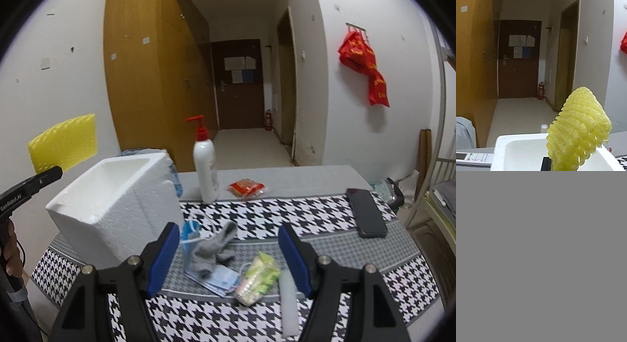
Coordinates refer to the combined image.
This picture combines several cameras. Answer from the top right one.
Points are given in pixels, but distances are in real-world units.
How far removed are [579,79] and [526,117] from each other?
125.5 centimetres

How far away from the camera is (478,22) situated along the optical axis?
1.37 metres

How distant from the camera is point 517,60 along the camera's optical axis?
12.495ft

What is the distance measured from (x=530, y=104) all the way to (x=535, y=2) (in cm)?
270.5

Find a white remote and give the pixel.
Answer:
(471,159)

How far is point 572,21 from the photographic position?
2.57 metres

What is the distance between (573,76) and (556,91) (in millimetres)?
837

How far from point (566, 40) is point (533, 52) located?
1279mm

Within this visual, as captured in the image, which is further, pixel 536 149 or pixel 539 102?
pixel 539 102

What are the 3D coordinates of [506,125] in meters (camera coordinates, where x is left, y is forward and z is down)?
(0.581, 2.354, 0.631)

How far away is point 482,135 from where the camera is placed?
61.80 inches

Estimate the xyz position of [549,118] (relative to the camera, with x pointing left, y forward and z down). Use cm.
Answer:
(-14.8, 268.6, 60.5)

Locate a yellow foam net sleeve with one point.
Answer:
(578, 131)

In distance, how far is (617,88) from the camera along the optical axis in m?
1.41

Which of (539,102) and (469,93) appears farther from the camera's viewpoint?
(539,102)

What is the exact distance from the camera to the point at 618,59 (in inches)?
53.29

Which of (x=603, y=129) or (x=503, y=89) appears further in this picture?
(x=503, y=89)

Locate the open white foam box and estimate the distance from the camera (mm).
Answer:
(614, 170), 153 mm

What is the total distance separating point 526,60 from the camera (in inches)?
151.71

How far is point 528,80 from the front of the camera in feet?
12.97
